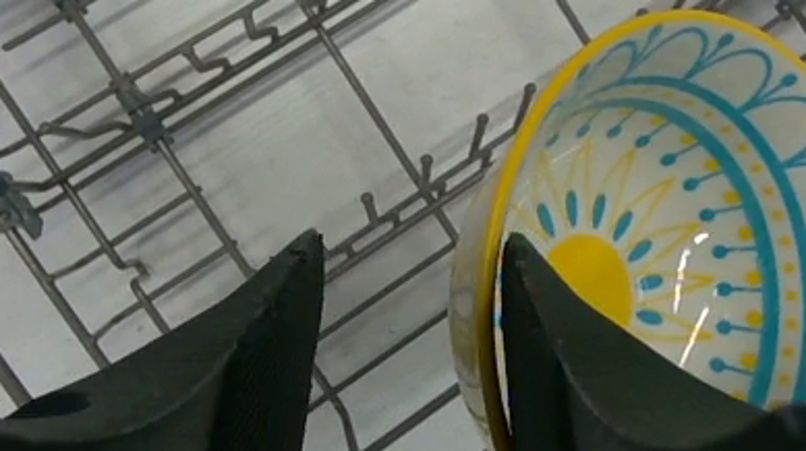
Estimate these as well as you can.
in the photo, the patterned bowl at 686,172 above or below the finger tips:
above
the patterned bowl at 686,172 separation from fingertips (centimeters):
9.0
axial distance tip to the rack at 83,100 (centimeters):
19.8
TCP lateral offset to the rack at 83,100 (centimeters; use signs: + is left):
16.5
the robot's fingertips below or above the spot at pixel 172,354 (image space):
above
